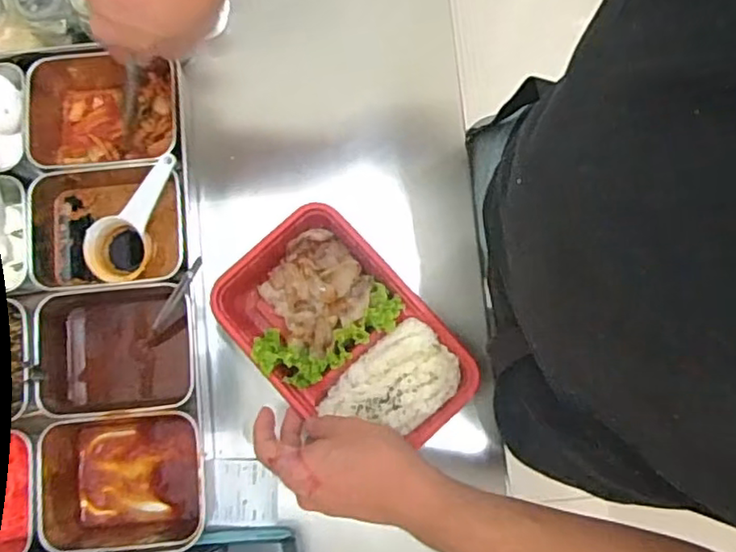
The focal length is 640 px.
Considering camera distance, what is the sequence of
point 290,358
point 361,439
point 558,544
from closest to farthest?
point 558,544
point 361,439
point 290,358

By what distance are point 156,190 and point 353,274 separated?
0.601 ft

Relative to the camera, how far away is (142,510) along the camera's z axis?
0.553 meters

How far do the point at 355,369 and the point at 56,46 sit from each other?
0.385m

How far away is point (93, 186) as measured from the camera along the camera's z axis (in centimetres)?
57.1

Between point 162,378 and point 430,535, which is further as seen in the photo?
point 162,378

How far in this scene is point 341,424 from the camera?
47.5cm

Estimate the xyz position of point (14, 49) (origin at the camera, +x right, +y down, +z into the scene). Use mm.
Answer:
(-310, -198, 560)

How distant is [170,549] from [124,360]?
165 mm

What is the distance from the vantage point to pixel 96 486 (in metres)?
0.558

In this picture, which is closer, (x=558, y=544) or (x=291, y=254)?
(x=558, y=544)

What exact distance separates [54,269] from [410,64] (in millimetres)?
656

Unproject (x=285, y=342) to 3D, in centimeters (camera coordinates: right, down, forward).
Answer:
(-7.3, 5.9, 56.3)

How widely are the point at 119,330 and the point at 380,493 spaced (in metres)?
0.288

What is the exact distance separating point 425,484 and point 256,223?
0.701 metres

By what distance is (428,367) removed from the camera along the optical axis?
1.760 feet

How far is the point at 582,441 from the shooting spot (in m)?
0.425

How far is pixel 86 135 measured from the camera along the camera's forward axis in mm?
600

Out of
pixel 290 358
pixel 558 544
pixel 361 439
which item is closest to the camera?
pixel 558 544

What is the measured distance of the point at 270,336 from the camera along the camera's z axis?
55.4 cm

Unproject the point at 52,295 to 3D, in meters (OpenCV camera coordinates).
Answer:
(-0.261, 0.016, 0.530)

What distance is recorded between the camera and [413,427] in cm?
53.9

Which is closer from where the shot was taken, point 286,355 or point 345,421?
point 345,421
